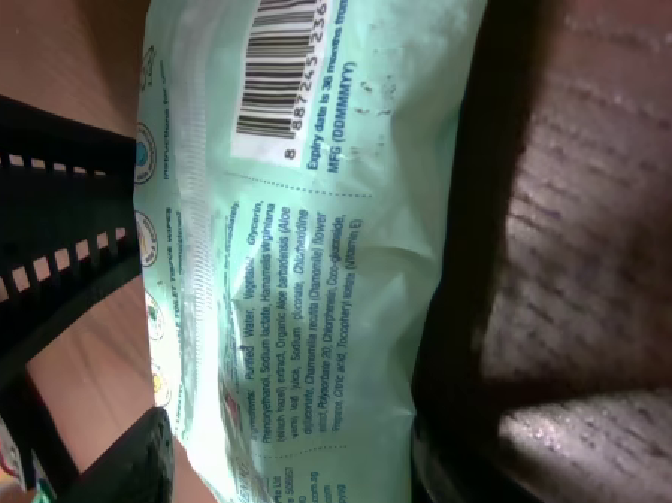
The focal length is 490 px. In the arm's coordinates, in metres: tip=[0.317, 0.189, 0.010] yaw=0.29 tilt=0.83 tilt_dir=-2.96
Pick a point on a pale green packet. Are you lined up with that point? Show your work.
Pale green packet: at (300, 90)
Going straight down, the gripper lands at: (270, 444)
Gap right in the image ≈ 0.009 m
Gap up in the image ≈ 0.065 m
Image right, in the arm's axes = (cos(yaw), sin(yaw)) = (cos(0.29), sin(0.29)) = (0.958, 0.286)
Image up, in the arm's axes = (-sin(yaw), cos(yaw)) = (-0.286, 0.958)
Move = gap right * image right + gap up * image up = 0.009 * (0.958, 0.286) + 0.065 * (-0.286, 0.958) = (-0.010, 0.065) m
Goal = tip + move = (0.317, 0.189) + (-0.010, 0.065) = (0.307, 0.254) m
Distance to move = sqrt((-0.010)^2 + 0.065^2) = 0.066 m
Lined up (within 0.02 m)? 0.066 >= 0.02, so no
